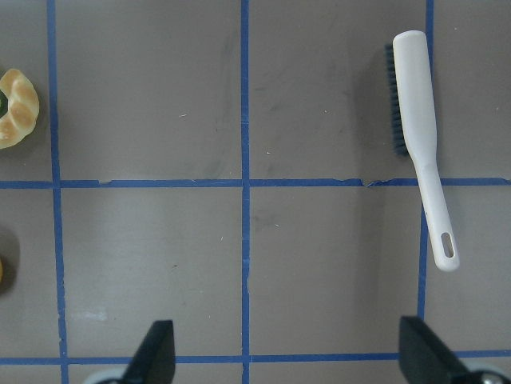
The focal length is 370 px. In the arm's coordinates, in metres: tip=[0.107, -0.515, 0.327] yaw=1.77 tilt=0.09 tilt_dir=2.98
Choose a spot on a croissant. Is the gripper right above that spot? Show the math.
Croissant: pixel (18, 120)
Where the gripper would land: (260, 233)
Error right in the image ≈ -0.290 m
Error up in the image ≈ 0.149 m
Image right, in the arm's axes = (cos(yaw), sin(yaw)) = (cos(1.77), sin(1.77)) = (-0.198, 0.980)
Image up, in the arm's axes = (-sin(yaw), cos(yaw)) = (-0.980, -0.198)
Move = error right · image right + error up · image up = -0.290 · (-0.198, 0.980) + 0.149 · (-0.980, -0.198) = (-0.089, -0.314) m
New position = tip + move = (0.107, -0.515) + (-0.089, -0.314) = (0.018, -0.829) m
Length of the move = √((-0.089)² + (-0.314)²) = 0.326 m
Lined up (within 0.02 m)? 0.326 ≥ 0.02, so no
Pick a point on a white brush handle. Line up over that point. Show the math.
White brush handle: pixel (410, 44)
Where the gripper would land: (260, 233)
Error right in the image ≈ 0.181 m
Error up in the image ≈ 0.224 m
Image right, in the arm's axes = (cos(yaw), sin(yaw)) = (cos(1.77), sin(1.77)) = (-0.198, 0.980)
Image up, in the arm's axes = (-sin(yaw), cos(yaw)) = (-0.980, -0.198)
Move = error right · image right + error up · image up = 0.181 · (-0.198, 0.980) + 0.224 · (-0.980, -0.198) = (-0.255, 0.133) m
New position = tip + move = (0.107, -0.515) + (-0.255, 0.133) = (-0.148, -0.382) m
Length of the move = √((-0.255)² + 0.133²) = 0.288 m
Lined up to begin with (within 0.02 m)? 0.288 ≥ 0.02, so no
